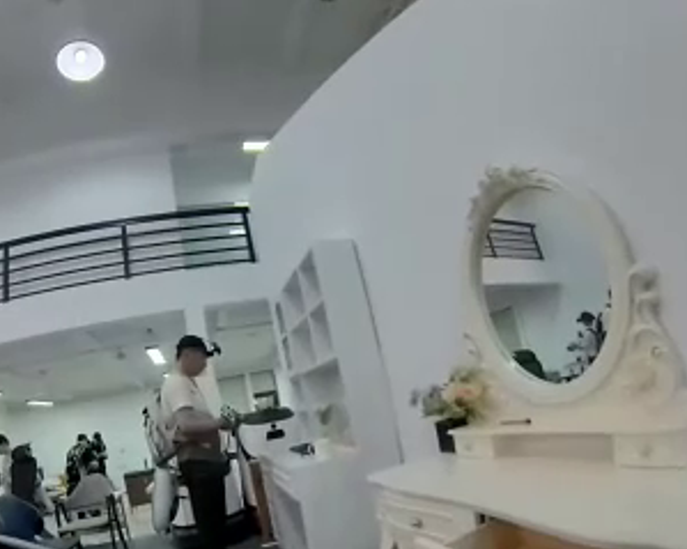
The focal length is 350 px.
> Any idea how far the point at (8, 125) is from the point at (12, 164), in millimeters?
548mm
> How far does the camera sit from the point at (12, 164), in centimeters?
Close to 357.0cm.
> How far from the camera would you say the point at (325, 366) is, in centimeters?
Looks like 201.0cm.
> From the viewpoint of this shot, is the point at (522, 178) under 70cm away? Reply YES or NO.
NO
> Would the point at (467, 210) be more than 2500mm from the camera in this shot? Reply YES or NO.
NO
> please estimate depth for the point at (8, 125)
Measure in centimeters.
332.7cm from the camera.
